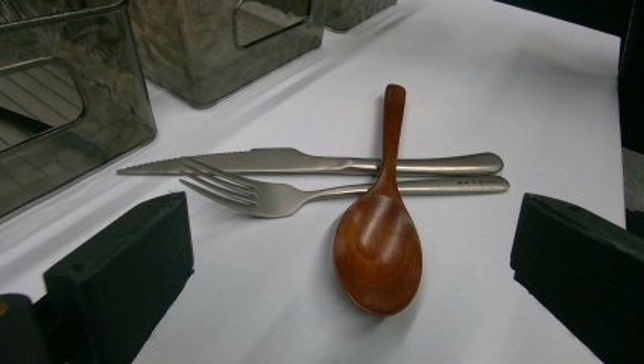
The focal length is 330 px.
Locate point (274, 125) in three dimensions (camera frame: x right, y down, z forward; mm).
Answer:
(-32, -39, 223)

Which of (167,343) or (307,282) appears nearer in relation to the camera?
(167,343)

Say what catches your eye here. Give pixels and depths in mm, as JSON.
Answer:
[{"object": "spoon", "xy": [378, 251], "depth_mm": 143}]

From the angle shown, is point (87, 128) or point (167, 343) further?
point (87, 128)

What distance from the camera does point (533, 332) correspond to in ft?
0.48

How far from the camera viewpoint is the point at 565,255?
6.8 cm

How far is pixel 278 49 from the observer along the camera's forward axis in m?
0.26

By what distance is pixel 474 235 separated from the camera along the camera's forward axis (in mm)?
181

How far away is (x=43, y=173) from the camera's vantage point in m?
0.15

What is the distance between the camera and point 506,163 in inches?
8.98

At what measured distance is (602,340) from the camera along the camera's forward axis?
0.205 feet

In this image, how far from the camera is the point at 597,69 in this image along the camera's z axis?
0.36m

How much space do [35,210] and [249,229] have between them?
0.10 meters

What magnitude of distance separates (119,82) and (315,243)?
12.6 cm

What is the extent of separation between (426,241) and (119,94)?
0.575 ft

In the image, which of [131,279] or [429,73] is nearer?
[131,279]

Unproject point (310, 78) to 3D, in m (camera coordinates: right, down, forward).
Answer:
(-0.009, -0.086, 0.270)

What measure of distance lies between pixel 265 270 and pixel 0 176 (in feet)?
0.39
